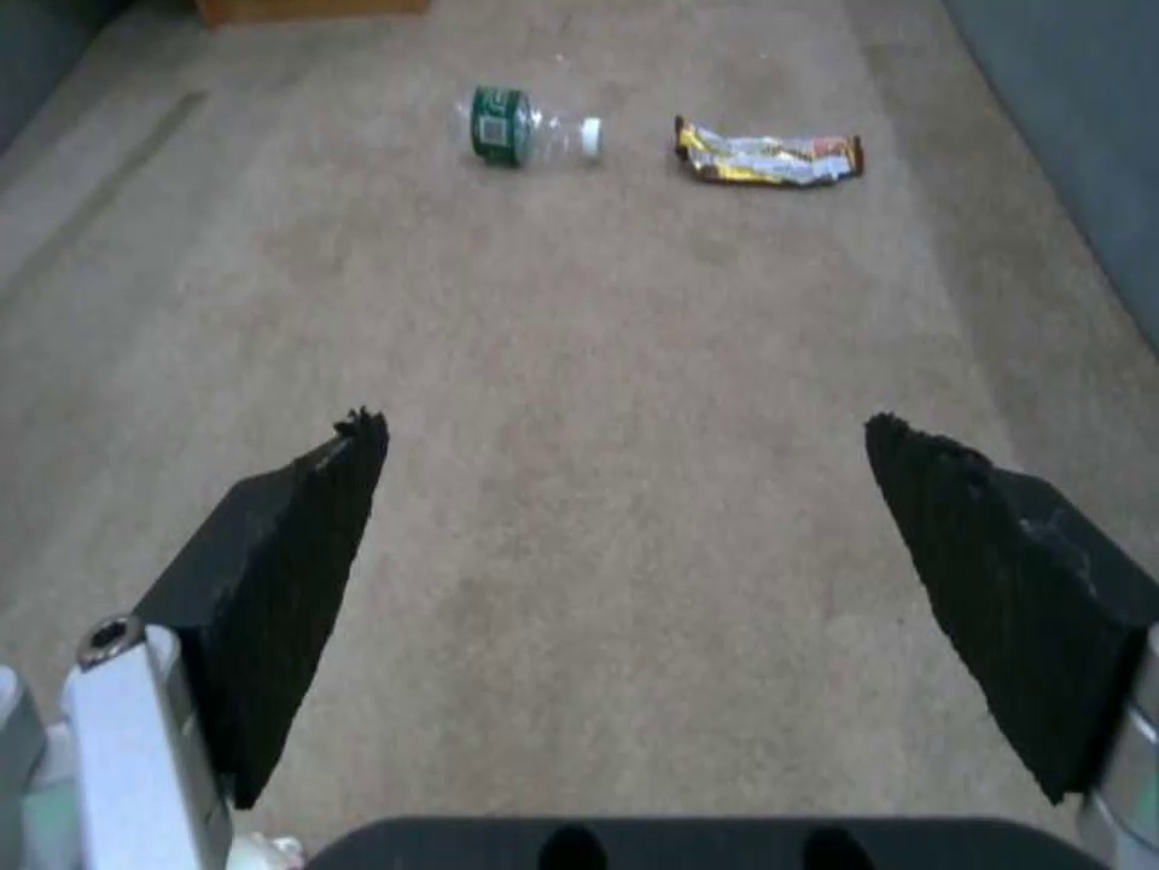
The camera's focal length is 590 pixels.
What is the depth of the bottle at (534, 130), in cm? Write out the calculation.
Real size ≈ 16.8 cm
Opposite edges: (459, 120), (602, 140)
Apparent size = √((602 − 459)² + (140 − 120)²) = 144 px
Distance = focal length × real size ÷ apparent size = 590 × 16.8 ÷ 144 = 68.8 cm
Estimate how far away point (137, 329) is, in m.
0.578
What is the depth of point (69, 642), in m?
0.397
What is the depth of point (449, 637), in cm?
37.9
